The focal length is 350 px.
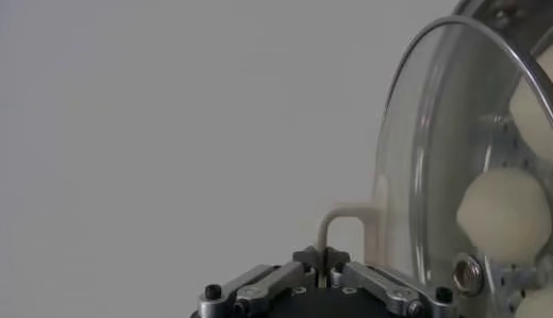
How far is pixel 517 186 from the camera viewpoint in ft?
0.783

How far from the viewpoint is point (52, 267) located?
0.561 m

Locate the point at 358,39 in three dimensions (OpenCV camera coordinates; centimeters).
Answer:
(13.5, -19.3, 56.6)

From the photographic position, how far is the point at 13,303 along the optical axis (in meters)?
0.561

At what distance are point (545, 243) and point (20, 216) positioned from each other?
681 millimetres

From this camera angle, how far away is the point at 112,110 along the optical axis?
56.9 centimetres

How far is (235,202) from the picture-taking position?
554mm

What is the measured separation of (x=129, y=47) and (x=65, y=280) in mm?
379

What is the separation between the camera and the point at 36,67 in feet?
1.885

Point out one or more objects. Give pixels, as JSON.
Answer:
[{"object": "lid glass", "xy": [425, 165]}]

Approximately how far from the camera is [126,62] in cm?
57.2

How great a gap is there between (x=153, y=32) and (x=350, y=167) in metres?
0.379

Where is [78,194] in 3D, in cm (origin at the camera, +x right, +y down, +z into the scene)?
(-30.9, 5.5, 56.4)

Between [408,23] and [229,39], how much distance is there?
0.293 meters

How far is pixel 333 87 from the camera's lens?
22.08 inches
